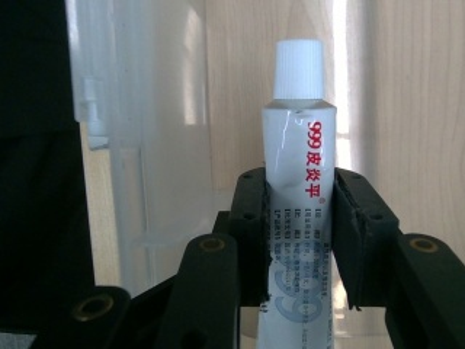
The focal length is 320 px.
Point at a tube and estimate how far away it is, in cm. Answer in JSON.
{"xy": [295, 323], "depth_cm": 9.5}
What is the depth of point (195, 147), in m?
0.182
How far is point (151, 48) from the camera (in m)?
0.176
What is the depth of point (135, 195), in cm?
18.5
